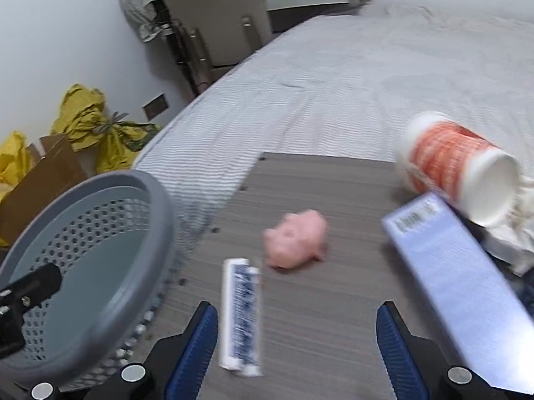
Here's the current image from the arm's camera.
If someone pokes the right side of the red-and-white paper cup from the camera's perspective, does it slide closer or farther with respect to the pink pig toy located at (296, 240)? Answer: closer
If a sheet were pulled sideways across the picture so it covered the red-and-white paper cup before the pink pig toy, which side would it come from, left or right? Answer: right
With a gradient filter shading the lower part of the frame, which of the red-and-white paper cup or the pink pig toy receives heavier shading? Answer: the pink pig toy
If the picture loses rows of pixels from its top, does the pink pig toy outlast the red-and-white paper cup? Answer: yes
